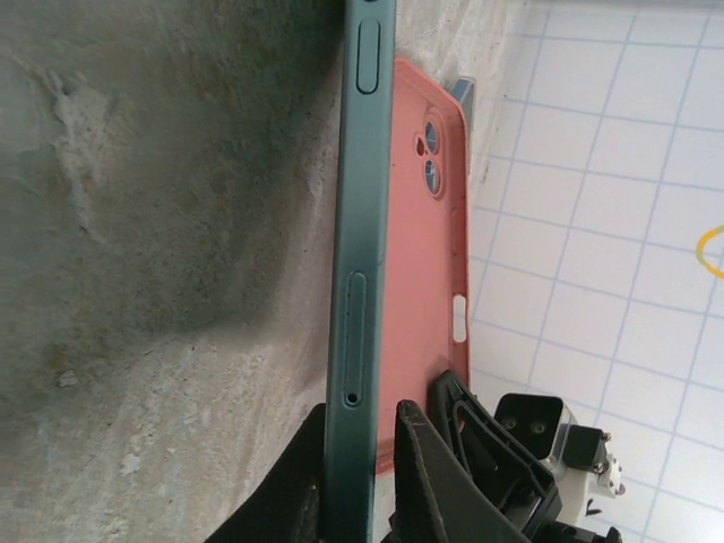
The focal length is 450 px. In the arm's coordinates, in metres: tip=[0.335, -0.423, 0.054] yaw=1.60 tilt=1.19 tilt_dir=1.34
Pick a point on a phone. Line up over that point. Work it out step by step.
Phone: at (363, 181)
Where the gripper would land: (201, 364)
Error right in the image ~ 0.014 m
Error up in the image ~ 0.050 m
Image right, in the arm's axes = (cos(yaw), sin(yaw)) = (cos(1.60), sin(1.60)) = (-0.029, 1.000)
Image up, in the arm's axes = (-sin(yaw), cos(yaw)) = (-1.000, -0.029)
Move = error right * image right + error up * image up = 0.014 * (-0.029, 1.000) + 0.050 * (-1.000, -0.029) = (-0.050, 0.013) m
Goal = tip + move = (0.335, -0.423) + (-0.050, 0.013) = (0.285, -0.410) m
Distance to move = sqrt((-0.050)**2 + 0.013**2) = 0.052 m
Lined up before the move (within 0.02 m)? 0.052 >= 0.02, so no
